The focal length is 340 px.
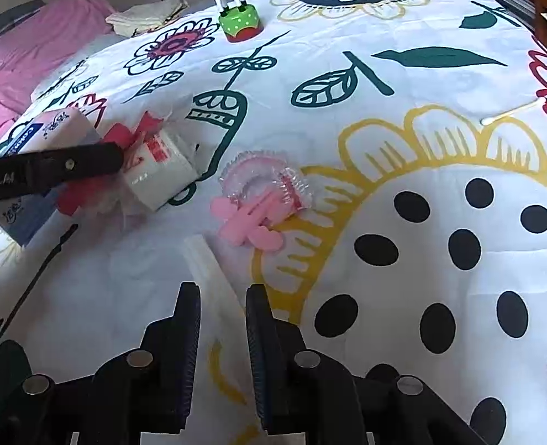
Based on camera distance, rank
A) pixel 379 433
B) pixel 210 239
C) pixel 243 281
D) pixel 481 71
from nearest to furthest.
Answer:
pixel 379 433
pixel 243 281
pixel 210 239
pixel 481 71

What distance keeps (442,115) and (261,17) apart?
0.944 feet

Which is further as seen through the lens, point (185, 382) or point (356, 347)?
point (356, 347)

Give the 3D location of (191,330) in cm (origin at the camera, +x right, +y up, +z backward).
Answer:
(-2.3, -3.1, -9.1)

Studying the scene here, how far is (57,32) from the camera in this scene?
1.563 meters

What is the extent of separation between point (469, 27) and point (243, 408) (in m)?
0.353

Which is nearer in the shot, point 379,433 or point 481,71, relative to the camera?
point 379,433

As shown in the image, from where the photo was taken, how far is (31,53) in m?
1.332

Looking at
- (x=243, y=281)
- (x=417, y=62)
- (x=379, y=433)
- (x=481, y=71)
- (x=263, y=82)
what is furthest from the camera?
(x=263, y=82)

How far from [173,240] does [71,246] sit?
0.087m

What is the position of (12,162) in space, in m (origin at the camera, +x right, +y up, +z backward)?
(-0.106, 0.024, -0.108)

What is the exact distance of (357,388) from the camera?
0.075 meters

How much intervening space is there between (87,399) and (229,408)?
0.260 ft

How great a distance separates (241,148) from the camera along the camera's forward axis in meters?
0.220

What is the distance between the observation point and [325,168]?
18.9cm

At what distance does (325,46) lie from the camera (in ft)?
0.918

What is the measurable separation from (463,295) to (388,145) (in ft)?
0.317

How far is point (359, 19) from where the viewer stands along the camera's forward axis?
30.3cm

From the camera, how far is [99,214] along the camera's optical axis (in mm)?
221

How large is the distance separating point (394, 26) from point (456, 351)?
290 mm

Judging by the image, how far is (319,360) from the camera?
0.079m

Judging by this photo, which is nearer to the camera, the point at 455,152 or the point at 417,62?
the point at 455,152

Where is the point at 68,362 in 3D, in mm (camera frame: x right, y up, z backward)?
(-109, -80, -151)
